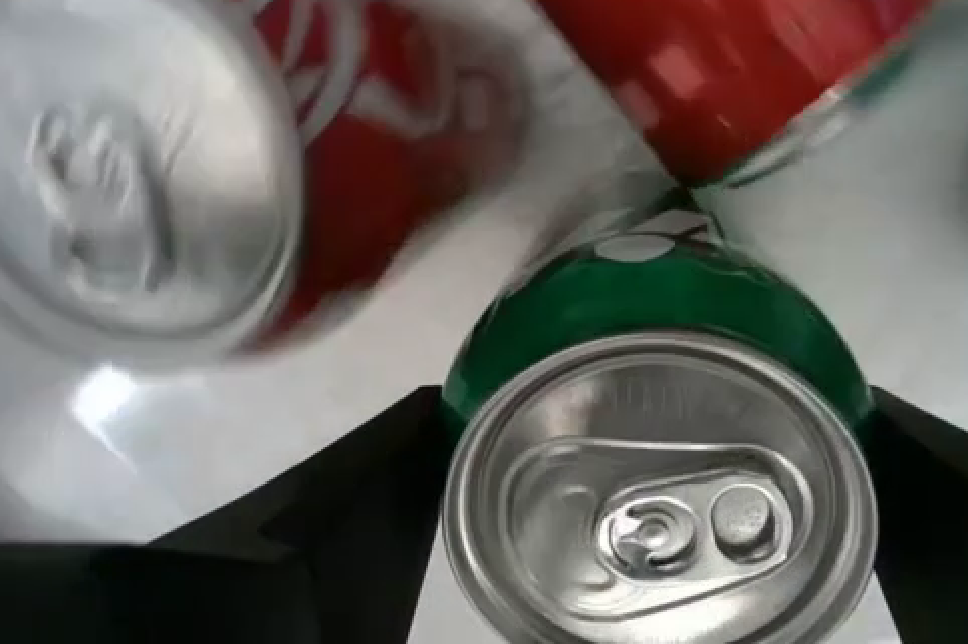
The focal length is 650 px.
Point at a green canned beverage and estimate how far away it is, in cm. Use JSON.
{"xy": [659, 506], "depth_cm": 8.0}
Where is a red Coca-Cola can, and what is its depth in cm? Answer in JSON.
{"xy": [732, 31], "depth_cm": 11.6}
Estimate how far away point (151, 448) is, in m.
0.250
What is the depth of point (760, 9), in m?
0.114
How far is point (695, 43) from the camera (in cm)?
11.7
